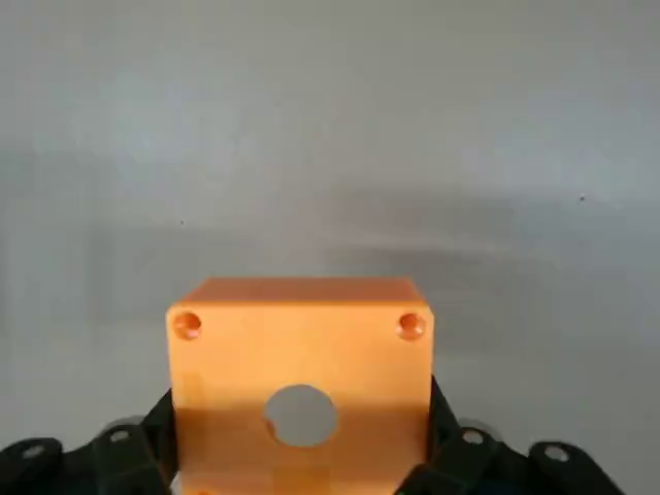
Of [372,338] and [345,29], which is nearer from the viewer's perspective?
[372,338]

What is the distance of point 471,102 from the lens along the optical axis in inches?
11.29

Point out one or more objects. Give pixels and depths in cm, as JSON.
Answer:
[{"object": "box", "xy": [299, 341], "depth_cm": 11.5}]

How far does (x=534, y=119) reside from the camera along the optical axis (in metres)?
0.289

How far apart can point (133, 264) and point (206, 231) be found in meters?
0.064

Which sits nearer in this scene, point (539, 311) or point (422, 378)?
point (422, 378)

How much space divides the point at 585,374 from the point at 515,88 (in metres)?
0.236

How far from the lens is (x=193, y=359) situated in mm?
115

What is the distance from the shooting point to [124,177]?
29.5cm

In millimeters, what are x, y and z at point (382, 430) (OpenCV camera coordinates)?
(15, 52, 118)

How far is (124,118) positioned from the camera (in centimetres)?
28.7

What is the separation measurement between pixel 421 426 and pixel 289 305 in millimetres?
53

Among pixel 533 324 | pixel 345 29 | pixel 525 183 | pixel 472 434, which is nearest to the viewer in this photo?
pixel 472 434

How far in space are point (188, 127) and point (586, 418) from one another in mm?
395

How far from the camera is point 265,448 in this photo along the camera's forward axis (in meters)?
0.119

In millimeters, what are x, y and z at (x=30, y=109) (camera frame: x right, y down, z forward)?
(-217, -103, 286)

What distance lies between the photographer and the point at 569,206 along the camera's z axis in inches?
11.85

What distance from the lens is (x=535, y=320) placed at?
0.317 meters
